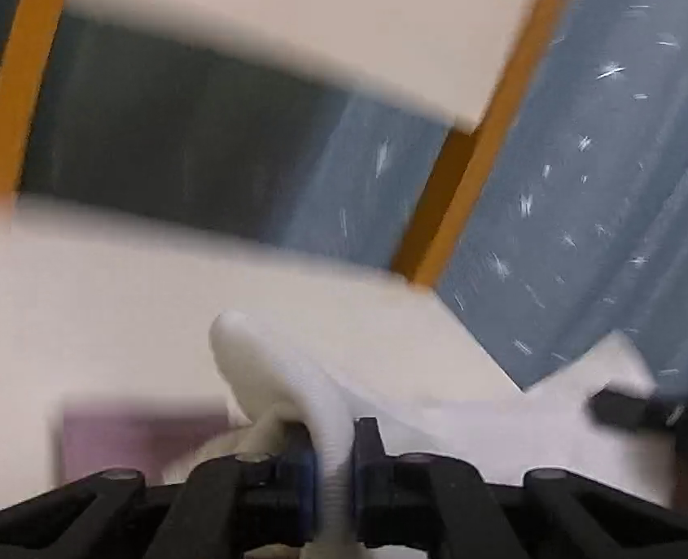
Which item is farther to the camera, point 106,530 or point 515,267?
point 515,267

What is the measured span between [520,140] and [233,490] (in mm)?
796

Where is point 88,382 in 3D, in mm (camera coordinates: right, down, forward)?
(-108, 43, 236)

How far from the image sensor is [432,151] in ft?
2.682

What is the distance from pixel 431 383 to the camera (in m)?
0.362

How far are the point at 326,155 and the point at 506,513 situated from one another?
70.6 cm

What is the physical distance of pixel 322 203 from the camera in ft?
2.660

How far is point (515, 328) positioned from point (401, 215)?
1.024 feet

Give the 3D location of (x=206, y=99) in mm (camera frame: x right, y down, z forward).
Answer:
(-148, -195, 621)

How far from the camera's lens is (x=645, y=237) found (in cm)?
103.7

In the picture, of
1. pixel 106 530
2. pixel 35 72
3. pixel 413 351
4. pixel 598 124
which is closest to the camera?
pixel 106 530

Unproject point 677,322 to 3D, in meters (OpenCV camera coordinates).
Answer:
(0.725, 0.093, 1.167)

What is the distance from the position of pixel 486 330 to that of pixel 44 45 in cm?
85.7

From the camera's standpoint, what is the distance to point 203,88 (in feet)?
2.008

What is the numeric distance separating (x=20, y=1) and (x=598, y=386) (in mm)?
354

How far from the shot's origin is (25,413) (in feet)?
0.664

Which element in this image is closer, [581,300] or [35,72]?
[35,72]

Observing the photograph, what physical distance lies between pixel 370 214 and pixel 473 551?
794mm

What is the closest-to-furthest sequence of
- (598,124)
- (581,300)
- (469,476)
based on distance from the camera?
(469,476), (598,124), (581,300)

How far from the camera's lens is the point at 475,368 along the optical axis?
405 millimetres

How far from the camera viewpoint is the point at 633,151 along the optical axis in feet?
2.808

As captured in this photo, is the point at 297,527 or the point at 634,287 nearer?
the point at 297,527

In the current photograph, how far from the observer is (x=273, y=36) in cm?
35.2
